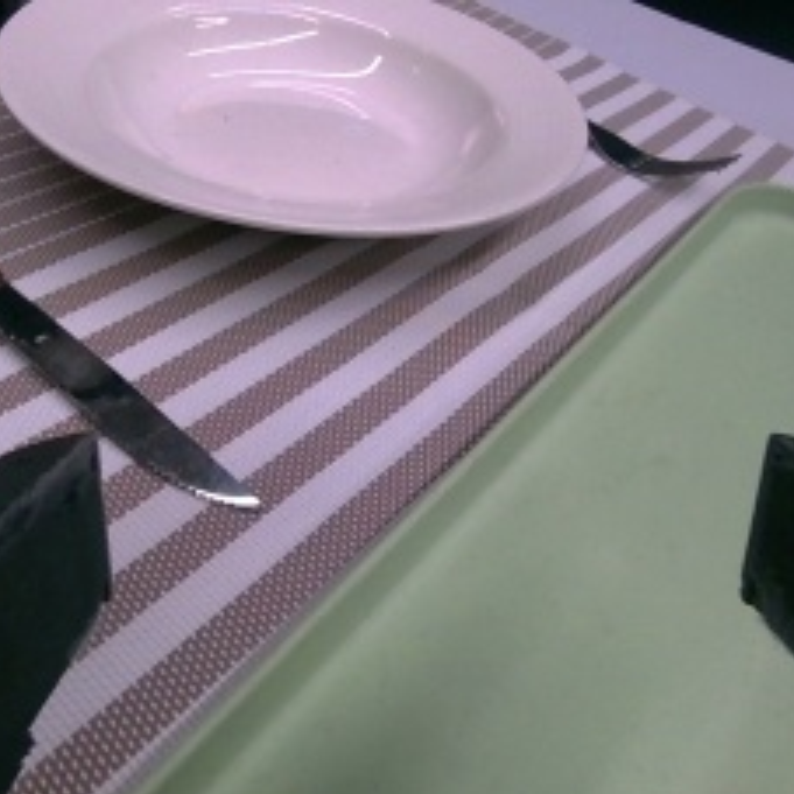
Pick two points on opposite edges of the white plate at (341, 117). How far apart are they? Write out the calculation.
True size ~ 19.5 cm
Edge pixels: (15, 117), (582, 117)
Size in the image = 582 - 15 = 567 px
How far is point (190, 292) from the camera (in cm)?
23.5
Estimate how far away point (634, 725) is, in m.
0.156
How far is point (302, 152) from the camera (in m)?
0.290
